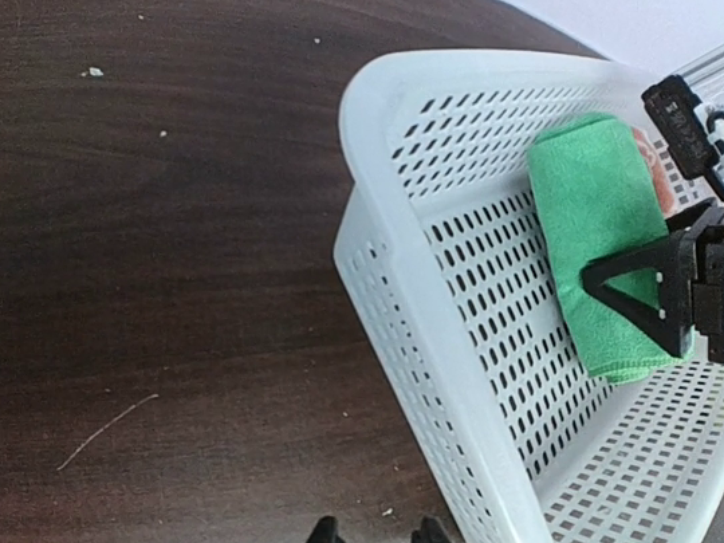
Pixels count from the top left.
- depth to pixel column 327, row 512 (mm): 190
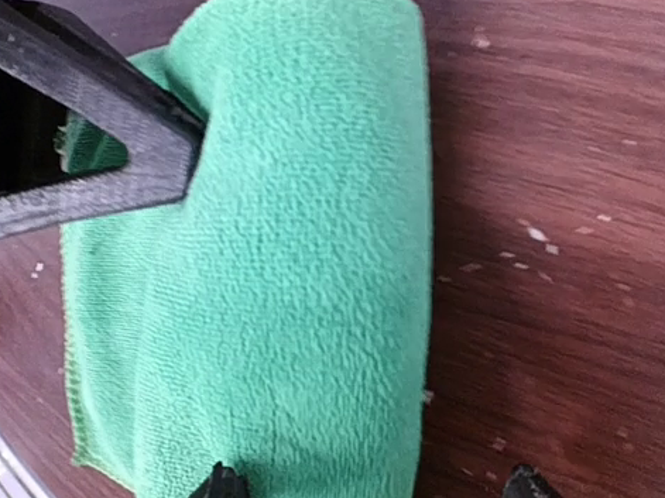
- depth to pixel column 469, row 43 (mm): 114
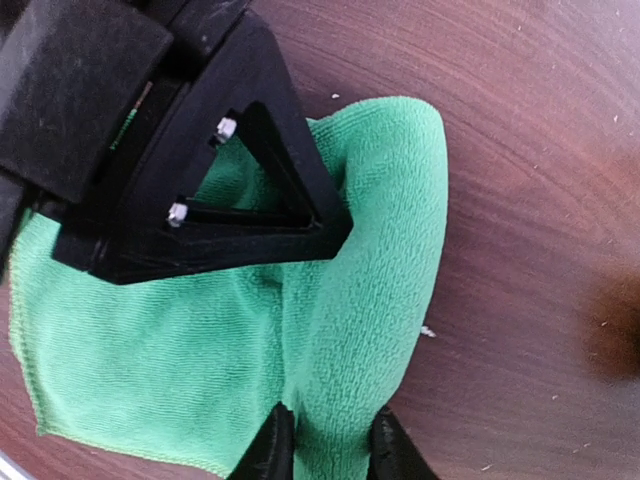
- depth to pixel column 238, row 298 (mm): 134
